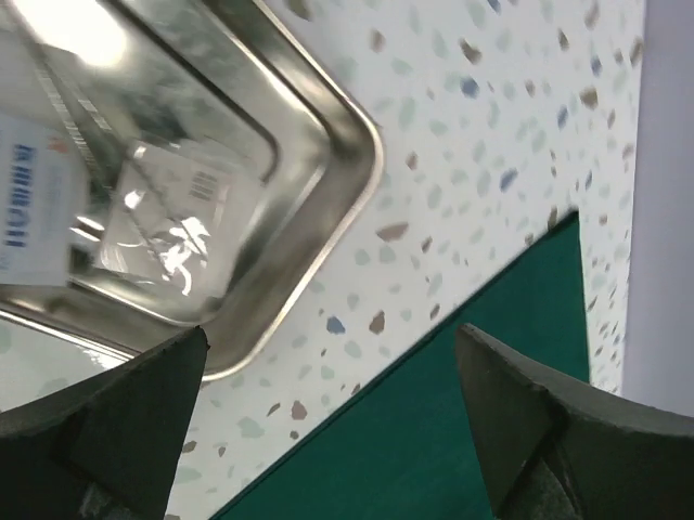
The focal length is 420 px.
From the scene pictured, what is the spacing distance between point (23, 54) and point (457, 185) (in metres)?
0.258

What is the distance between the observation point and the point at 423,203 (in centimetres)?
30.5

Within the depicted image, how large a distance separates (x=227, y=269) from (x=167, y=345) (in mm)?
109

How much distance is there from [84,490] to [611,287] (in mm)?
571

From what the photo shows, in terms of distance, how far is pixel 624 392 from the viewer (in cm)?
66.9

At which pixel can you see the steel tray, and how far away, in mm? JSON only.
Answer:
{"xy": [325, 141], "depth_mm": 245}

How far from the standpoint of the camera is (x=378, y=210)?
0.286 meters

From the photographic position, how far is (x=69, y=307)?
199mm

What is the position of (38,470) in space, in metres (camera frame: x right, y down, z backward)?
(-0.051, 0.034, -0.068)

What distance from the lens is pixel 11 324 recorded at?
0.198 metres

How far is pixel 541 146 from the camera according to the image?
1.154ft

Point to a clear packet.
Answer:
[163,206]

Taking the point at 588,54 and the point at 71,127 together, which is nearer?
the point at 71,127

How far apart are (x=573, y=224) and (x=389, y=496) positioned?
1.061ft

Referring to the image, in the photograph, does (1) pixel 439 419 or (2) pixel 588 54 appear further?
(1) pixel 439 419

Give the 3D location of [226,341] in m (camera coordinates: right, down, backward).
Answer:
(-0.071, 0.043, -0.233)

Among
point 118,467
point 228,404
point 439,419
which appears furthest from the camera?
point 439,419

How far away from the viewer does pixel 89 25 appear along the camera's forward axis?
0.173 metres

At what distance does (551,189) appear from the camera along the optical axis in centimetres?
38.0
